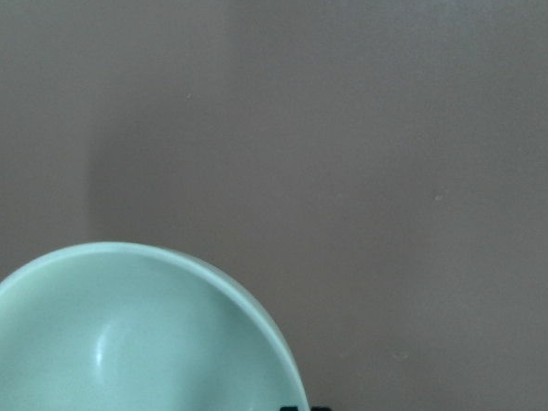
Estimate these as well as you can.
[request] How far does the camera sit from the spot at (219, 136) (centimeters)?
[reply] 26 centimeters.
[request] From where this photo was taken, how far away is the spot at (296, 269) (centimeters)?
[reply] Somewhere near 26 centimeters.
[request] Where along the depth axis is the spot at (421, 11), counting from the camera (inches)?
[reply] 9 inches.
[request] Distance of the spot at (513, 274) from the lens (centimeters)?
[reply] Roughly 24 centimeters from the viewpoint.
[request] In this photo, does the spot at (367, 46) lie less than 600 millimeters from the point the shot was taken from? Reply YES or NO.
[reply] YES
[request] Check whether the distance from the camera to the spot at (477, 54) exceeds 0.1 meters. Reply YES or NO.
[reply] YES
